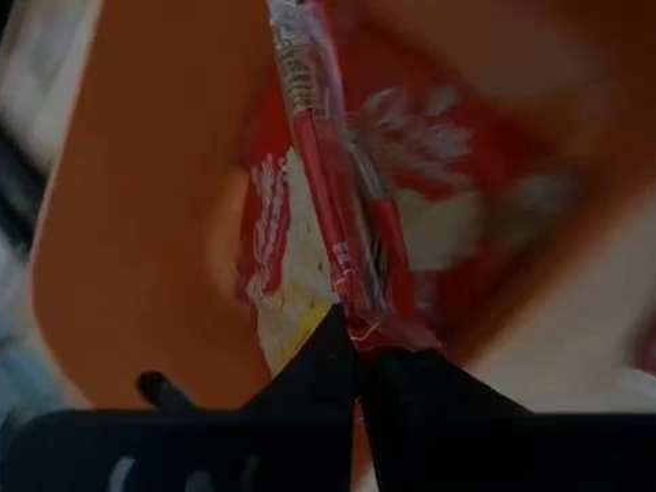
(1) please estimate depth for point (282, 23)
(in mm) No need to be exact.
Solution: 110 mm
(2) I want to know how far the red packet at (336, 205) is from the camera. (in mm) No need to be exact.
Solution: 94 mm
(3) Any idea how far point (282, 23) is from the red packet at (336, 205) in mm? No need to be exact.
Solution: 52 mm
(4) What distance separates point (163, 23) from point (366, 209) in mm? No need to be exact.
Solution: 127 mm
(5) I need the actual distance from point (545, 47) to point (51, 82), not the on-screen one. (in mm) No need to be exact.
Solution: 339 mm
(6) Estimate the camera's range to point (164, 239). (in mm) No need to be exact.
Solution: 260 mm
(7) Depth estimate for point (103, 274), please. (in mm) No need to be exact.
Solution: 232 mm
